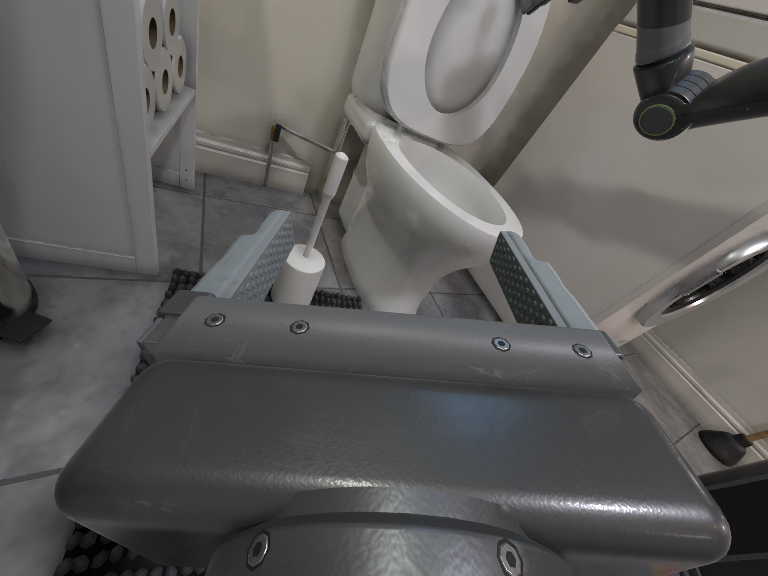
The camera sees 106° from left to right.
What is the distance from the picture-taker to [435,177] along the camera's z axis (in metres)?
0.874

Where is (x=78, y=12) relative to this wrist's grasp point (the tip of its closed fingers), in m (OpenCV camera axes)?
(-0.365, -0.296, 0.182)

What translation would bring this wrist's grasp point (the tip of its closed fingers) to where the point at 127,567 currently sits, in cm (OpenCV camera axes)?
(-32.4, 37.5, 20.0)

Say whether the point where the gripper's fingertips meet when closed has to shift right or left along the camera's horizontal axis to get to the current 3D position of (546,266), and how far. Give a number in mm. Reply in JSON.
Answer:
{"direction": "right", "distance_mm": 66}

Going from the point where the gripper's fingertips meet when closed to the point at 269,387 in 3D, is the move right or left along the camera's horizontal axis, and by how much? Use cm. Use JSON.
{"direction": "left", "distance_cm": 2.9}

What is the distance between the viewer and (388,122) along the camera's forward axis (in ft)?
2.601

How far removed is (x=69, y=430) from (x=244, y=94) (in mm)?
869

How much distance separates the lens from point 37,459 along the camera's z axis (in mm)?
391

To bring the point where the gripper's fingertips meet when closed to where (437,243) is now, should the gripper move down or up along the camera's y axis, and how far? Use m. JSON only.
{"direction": "up", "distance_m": 0.065}

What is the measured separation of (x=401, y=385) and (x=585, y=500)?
0.114 ft

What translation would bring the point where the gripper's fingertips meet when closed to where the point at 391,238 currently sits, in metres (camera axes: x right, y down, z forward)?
(0.013, -0.097, 0.578)

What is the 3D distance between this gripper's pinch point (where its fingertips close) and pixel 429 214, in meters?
0.440

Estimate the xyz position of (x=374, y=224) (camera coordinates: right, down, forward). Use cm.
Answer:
(-2.7, -17.9, 82.4)

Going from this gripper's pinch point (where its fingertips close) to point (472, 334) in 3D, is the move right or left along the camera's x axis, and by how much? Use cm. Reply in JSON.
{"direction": "right", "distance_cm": 1.7}

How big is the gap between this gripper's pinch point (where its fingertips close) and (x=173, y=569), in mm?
514

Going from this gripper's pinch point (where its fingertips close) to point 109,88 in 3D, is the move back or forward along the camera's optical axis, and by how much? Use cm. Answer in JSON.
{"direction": "forward", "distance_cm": 23.7}

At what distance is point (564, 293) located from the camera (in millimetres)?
114

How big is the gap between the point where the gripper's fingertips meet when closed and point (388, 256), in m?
0.619

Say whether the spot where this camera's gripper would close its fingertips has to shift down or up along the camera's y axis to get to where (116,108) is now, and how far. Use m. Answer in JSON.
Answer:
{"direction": "up", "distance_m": 0.226}

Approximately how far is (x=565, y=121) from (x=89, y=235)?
1.270 meters
